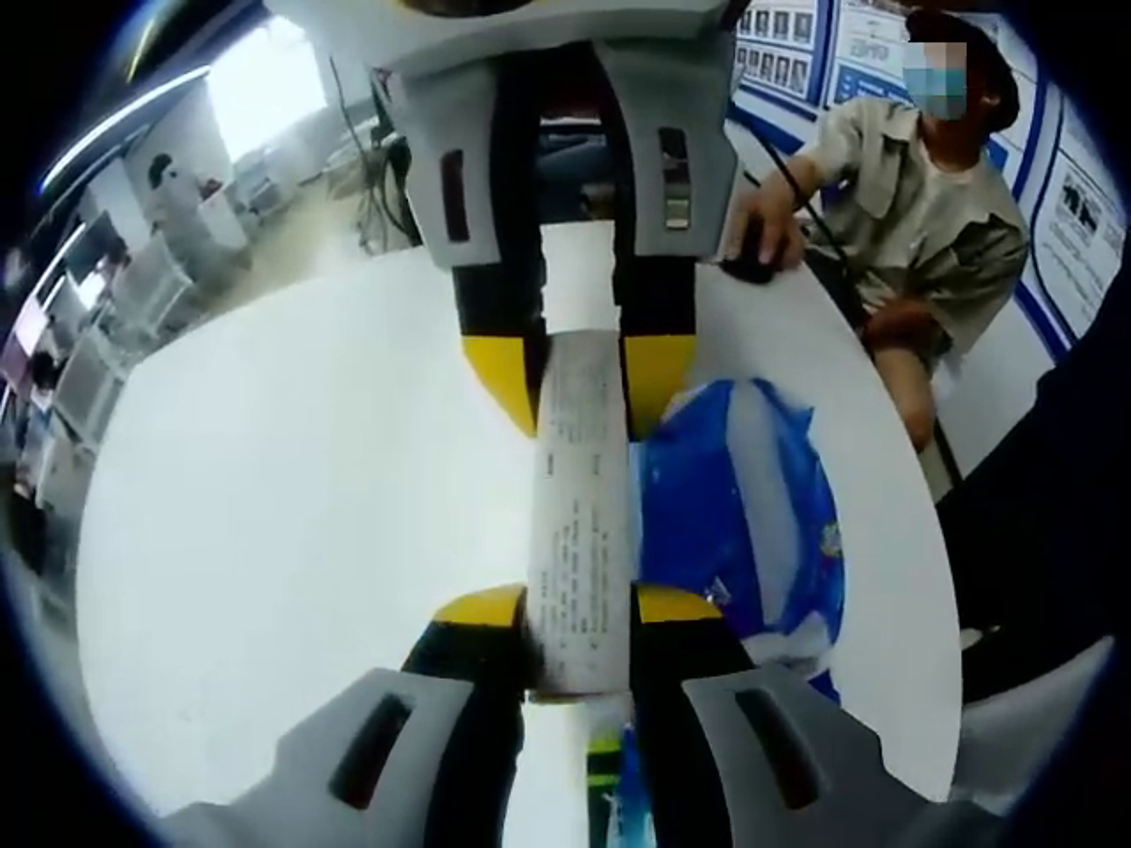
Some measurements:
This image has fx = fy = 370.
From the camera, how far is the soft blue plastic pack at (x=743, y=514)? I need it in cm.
13.3 cm
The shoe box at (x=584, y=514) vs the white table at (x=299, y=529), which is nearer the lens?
The shoe box
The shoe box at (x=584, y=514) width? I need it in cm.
2.8 cm
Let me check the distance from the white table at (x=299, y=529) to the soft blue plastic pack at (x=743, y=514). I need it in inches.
9.9 in
